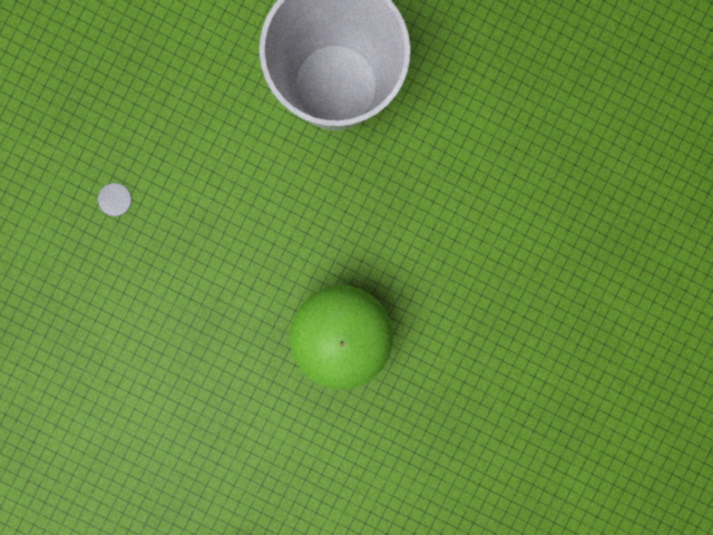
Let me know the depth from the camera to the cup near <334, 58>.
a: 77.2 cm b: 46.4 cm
b: 46.4 cm

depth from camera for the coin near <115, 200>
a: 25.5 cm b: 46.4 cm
b: 46.4 cm

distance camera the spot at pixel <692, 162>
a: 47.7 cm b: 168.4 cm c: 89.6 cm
a: 47.7 cm

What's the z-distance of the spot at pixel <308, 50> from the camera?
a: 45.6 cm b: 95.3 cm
a: 45.6 cm

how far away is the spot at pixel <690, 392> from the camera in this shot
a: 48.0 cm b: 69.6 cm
a: 48.0 cm

